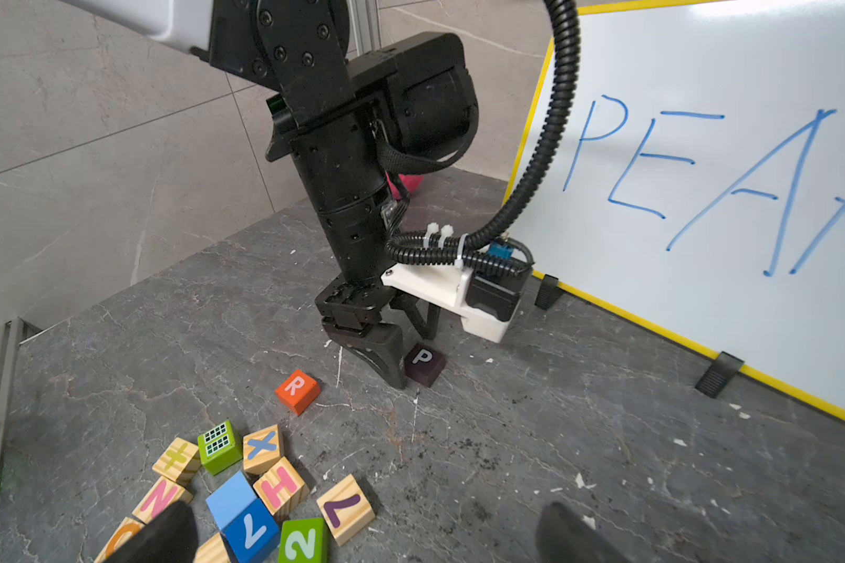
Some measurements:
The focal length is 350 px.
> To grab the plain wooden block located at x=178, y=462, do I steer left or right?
left
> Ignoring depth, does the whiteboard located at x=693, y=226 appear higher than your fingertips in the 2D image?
yes
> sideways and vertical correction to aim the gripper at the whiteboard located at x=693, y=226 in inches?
9.4 inches to the right / 1.0 inches up
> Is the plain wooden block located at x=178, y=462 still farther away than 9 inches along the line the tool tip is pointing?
no
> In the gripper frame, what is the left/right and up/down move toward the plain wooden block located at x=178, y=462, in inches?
6.3 inches to the left / 5.6 inches down
